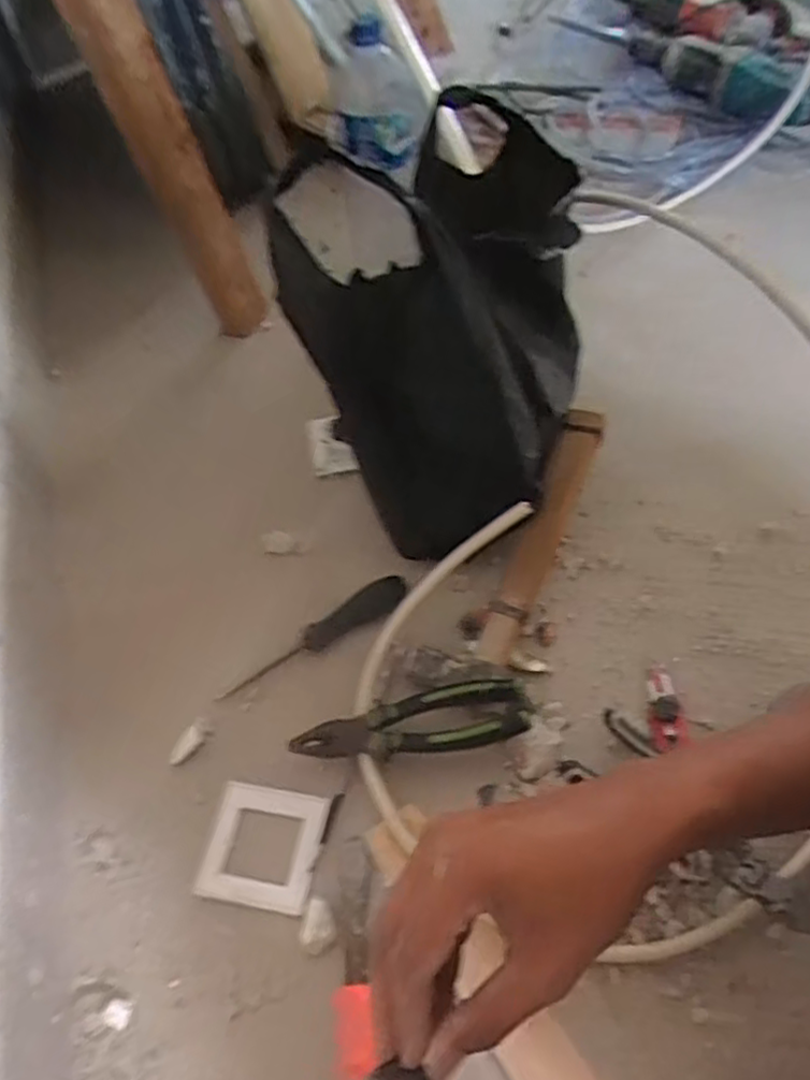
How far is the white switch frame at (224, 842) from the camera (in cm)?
57.5
